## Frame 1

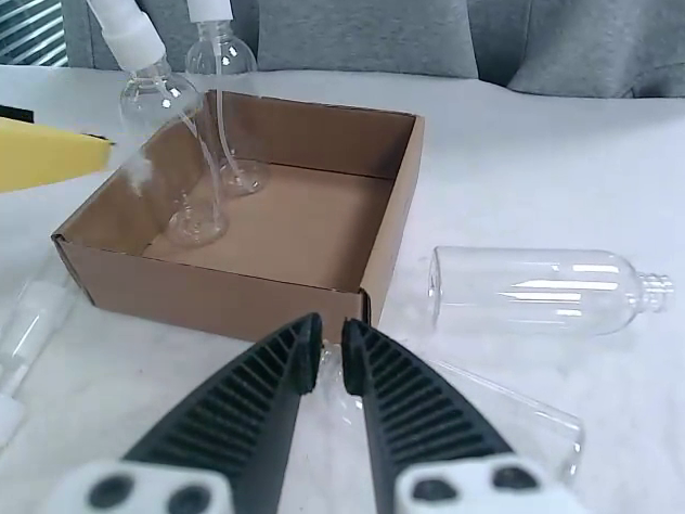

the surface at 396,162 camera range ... 367 mm
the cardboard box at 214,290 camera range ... 243 mm
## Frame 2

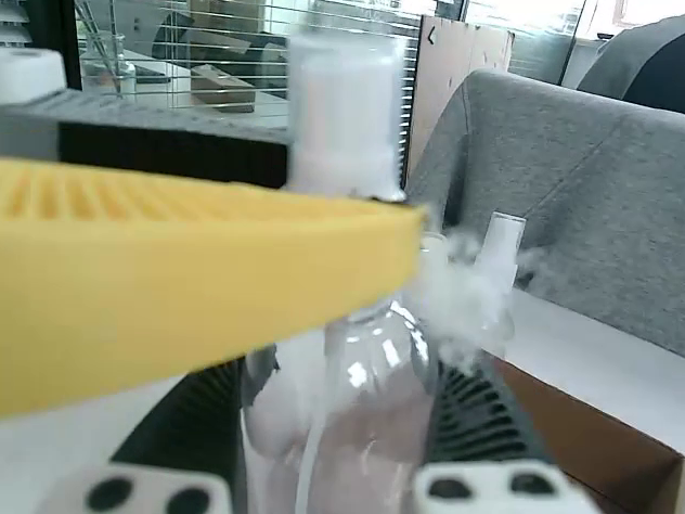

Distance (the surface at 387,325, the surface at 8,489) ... 256 mm
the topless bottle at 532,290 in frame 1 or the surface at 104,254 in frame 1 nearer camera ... the surface at 104,254 in frame 1
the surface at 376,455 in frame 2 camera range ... 107 mm
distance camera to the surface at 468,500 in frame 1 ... 71 mm
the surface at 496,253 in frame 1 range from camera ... 313 mm
